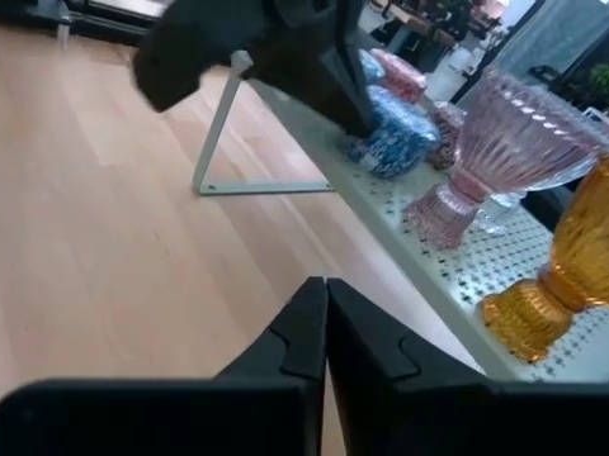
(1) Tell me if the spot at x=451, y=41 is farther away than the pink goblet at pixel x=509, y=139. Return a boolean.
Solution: True
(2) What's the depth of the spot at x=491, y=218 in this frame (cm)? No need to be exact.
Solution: 31 centimetres
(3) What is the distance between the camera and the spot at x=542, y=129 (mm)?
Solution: 196 millimetres
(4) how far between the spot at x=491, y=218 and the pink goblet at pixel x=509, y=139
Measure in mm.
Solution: 117 millimetres
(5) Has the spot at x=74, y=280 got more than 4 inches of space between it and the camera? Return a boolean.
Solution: True
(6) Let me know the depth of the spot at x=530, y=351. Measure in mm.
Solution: 206 millimetres
